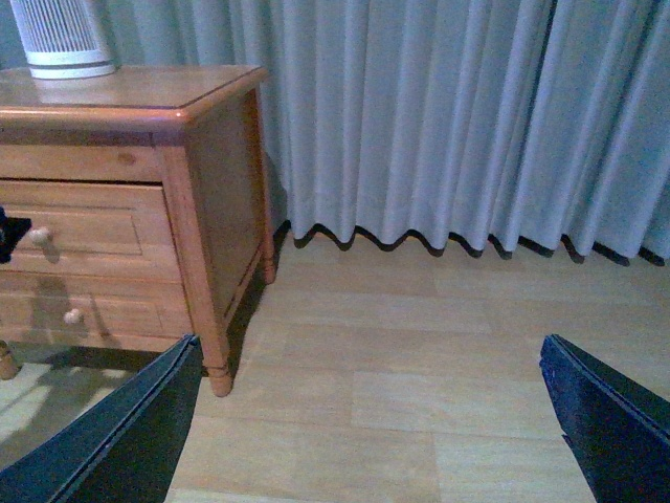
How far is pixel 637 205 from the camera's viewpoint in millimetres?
1031

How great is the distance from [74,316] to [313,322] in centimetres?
45.8

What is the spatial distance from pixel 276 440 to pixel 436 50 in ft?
2.800

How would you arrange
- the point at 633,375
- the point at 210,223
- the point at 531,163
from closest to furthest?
the point at 210,223 → the point at 633,375 → the point at 531,163

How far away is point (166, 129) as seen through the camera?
0.477m

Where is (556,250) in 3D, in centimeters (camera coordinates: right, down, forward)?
(64.7, -1.6, 121.3)

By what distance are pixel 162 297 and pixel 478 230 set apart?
81.9cm

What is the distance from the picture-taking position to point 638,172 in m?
1.004

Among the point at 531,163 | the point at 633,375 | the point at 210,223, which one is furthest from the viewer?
the point at 531,163

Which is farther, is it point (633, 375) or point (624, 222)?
point (624, 222)

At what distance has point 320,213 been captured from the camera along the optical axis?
3.788 feet

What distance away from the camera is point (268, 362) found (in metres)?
0.820

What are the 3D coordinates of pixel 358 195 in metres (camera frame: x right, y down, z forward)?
(0.063, -0.165, 1.128)

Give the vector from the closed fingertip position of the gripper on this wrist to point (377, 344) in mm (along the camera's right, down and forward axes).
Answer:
(80, 160, 770)

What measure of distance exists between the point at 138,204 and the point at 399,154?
2.168 feet

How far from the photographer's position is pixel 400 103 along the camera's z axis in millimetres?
950

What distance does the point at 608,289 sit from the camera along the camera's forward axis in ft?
3.491

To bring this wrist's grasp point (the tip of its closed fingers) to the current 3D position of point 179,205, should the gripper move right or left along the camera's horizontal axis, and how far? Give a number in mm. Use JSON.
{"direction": "left", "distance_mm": 208}

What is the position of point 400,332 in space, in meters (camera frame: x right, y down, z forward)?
(0.141, 0.164, 0.900)

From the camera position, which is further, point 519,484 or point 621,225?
point 621,225

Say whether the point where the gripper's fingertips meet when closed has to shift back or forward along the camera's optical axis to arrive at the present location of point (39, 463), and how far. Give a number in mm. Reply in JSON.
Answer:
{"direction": "back", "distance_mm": 39}

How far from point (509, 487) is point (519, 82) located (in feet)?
2.597

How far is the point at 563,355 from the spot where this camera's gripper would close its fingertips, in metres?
0.044

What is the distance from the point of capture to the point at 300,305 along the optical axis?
3.202 feet

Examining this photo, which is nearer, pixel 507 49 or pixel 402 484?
pixel 402 484

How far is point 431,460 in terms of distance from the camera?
25.39 inches

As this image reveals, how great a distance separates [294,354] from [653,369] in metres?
0.717
